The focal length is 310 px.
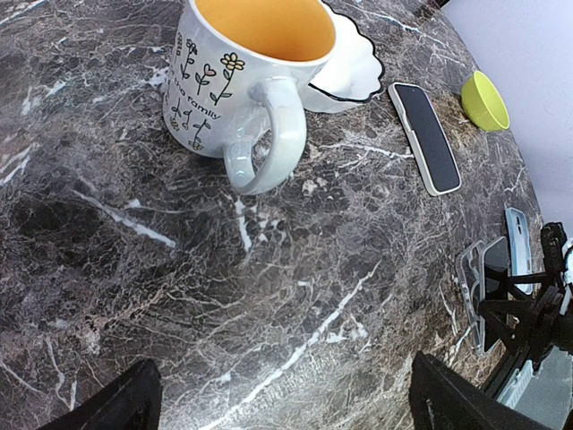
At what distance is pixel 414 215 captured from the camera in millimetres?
316

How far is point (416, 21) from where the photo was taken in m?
0.471

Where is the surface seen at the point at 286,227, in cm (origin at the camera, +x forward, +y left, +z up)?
(24.7, -0.6, -0.8)

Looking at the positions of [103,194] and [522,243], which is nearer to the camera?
[103,194]

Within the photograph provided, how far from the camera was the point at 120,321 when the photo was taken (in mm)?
178

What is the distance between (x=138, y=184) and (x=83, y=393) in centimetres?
15.3

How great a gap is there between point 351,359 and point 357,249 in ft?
0.325

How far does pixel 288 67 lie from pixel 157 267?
0.151 m

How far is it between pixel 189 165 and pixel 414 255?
0.785ft

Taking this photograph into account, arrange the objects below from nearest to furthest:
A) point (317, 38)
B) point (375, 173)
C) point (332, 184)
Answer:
point (317, 38) < point (332, 184) < point (375, 173)

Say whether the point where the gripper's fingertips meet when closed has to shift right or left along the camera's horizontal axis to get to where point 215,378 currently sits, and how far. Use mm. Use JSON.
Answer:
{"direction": "left", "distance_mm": 48}

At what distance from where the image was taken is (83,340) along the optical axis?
164 millimetres

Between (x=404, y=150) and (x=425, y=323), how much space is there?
0.649 feet

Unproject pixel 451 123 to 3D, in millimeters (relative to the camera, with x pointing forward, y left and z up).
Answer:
(410, -267, 144)

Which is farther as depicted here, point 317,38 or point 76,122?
point 76,122

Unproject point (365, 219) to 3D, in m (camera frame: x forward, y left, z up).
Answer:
(0.284, -0.082, -0.003)

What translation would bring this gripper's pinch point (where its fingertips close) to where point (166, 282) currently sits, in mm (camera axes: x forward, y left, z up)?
(106, 80, 9)

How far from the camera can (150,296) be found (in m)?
0.191

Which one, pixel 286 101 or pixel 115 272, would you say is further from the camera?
pixel 115 272

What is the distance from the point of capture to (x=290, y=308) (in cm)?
23.2

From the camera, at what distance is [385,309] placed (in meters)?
0.270

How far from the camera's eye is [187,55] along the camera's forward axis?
0.463 ft

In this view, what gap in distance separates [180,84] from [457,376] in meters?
0.189

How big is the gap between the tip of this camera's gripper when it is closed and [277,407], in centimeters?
14.7

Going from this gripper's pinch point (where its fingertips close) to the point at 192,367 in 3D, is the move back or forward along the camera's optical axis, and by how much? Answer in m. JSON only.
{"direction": "forward", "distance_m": 0.098}

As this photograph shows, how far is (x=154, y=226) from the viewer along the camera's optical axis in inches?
8.02

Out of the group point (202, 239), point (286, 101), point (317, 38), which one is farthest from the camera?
point (202, 239)
